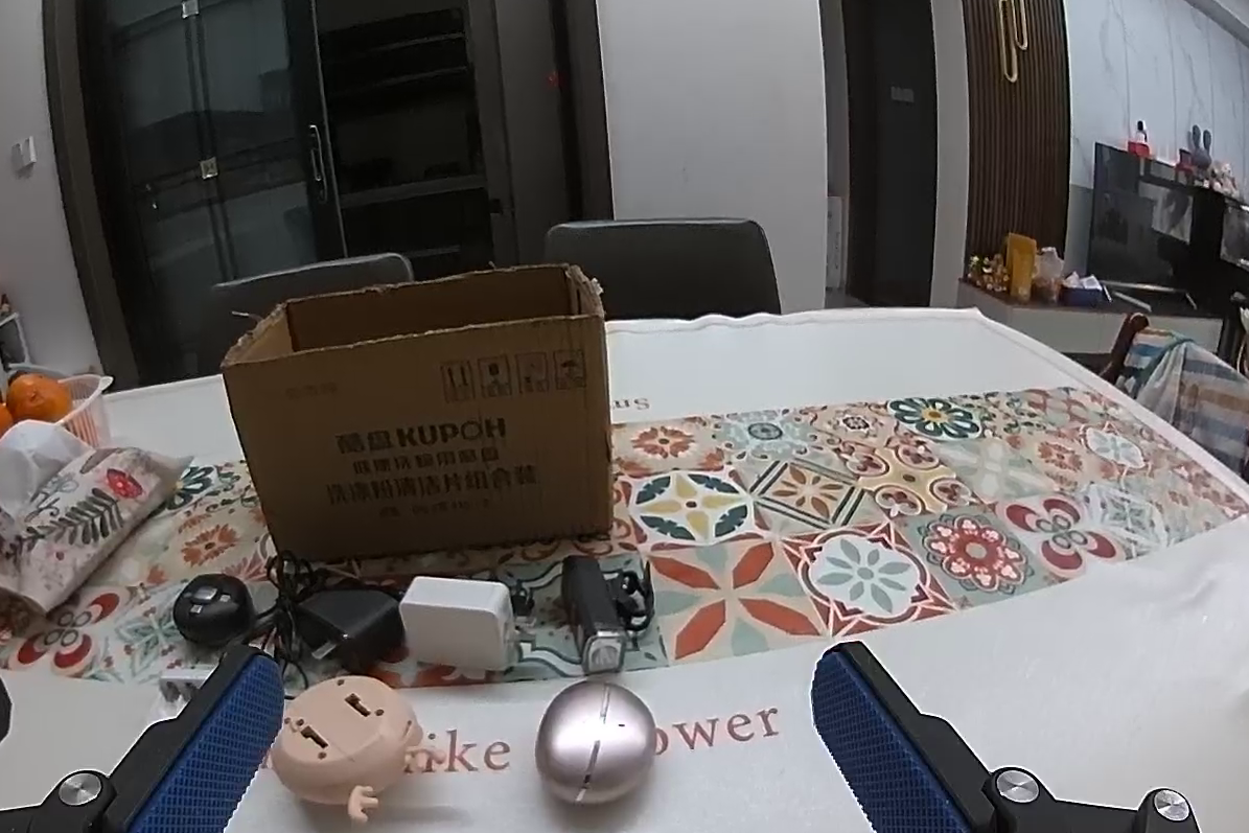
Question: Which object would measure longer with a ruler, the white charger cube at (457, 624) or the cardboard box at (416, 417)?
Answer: cardboard box

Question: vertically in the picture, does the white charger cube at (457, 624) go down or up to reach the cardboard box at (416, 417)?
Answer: up

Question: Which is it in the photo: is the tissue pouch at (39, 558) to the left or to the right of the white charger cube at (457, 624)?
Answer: left

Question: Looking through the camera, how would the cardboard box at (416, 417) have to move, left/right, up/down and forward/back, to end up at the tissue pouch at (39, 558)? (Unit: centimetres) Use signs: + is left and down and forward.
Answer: (29.7, 9.6, -0.6)

